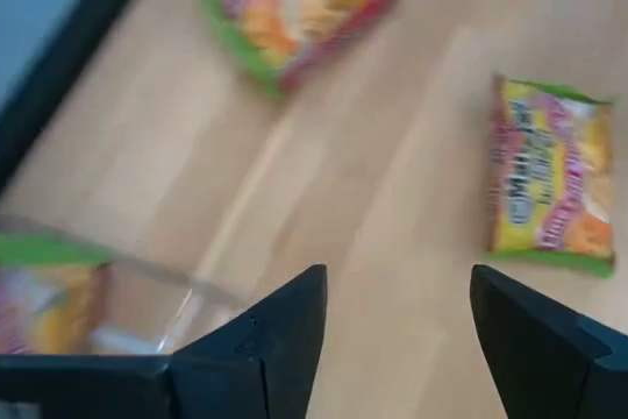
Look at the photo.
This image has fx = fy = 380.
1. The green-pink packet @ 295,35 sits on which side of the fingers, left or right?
Left
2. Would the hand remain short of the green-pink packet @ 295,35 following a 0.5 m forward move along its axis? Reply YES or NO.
NO
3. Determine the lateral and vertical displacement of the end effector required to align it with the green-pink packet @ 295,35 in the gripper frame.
0.063 m left; 0.086 m up
